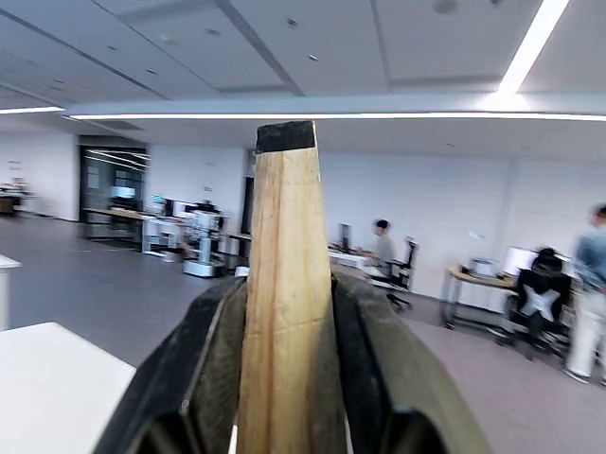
For pixel x=292, y=242 versus pixel x=362, y=326, closer to the camera is pixel x=362, y=326.
The camera sees pixel x=327, y=366 at a depth of 3.0 inches.
Pixel x=284, y=181 is at a depth of 3.8 inches.
A string stretched from pixel x=293, y=239 to pixel x=327, y=366 would measure 1.5 inches.
From the viewpoint of this photo, pixel x=293, y=239 is 3.5 inches away.
Pixel x=372, y=314 has a depth from the camera of 2.7 inches.
From the lens, pixel x=294, y=337 is about 3.1 inches away.
